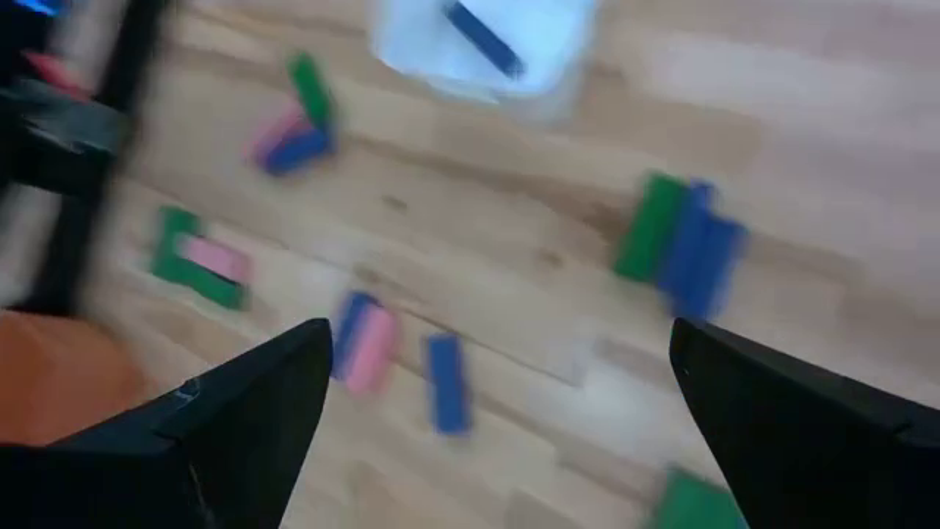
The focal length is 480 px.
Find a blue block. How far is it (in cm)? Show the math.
Position in the image: (445, 353)
Endpoints: (441, 333), (452, 434)
Size in the image = √((452 − 441)² + (434 − 333)²) = 102 px
Physical size ≈ 7.6 cm
Depth = focal length × physical size / size in the image = 480 × 7.6 / 102 = 35.8 cm
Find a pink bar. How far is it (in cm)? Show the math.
Position in the image: (373, 347)
Endpoints: (357, 392), (387, 311)
Size in the image = √((387 − 357)² + (392 − 311)²) = 86 px
Physical size ≈ 7.3 cm
Depth = focal length × physical size / size in the image = 480 × 7.3 / 86 = 40.7 cm
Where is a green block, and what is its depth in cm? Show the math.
Position in the image: (644, 243)
Endpoints: (630, 278), (672, 177)
Size in the image = √((672 − 630)² + (278 − 177)²) = 109 px
Physical size ≈ 7.3 cm
Depth = focal length × physical size / size in the image = 480 × 7.3 / 109 = 32.1 cm
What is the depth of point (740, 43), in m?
0.324
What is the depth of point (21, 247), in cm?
60.8
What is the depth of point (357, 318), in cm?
40.3
